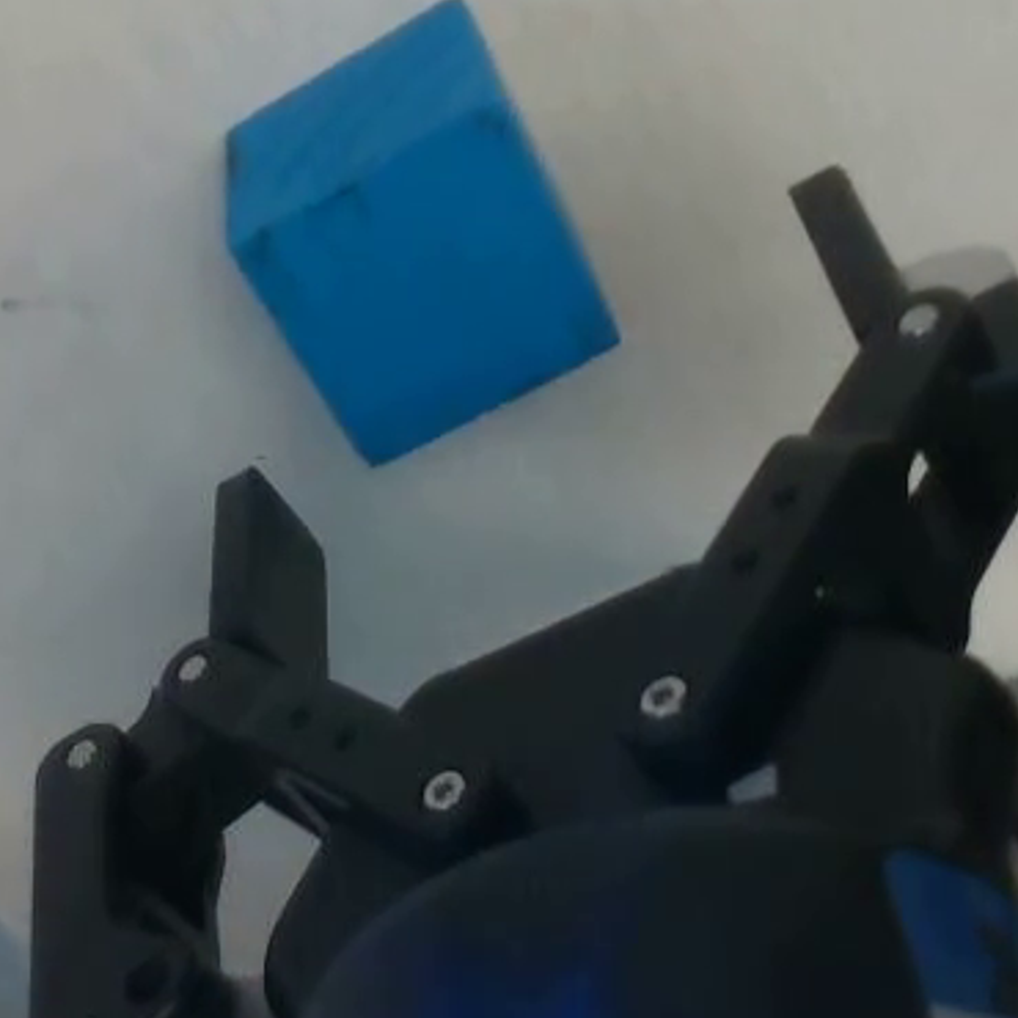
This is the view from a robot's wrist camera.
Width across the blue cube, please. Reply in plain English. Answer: The blue cube has a width of 1.9 in.
